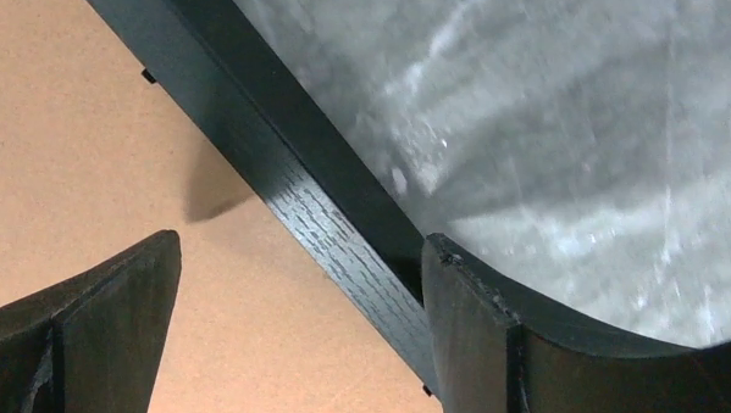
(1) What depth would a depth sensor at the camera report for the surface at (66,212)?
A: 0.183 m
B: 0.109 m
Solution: A
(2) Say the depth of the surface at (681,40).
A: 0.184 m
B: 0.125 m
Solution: B
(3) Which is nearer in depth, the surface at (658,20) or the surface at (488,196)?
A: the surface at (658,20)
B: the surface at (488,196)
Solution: A
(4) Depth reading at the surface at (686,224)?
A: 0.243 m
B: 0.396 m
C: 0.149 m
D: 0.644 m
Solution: C
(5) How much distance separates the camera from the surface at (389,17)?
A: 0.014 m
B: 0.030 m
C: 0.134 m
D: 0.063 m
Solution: C
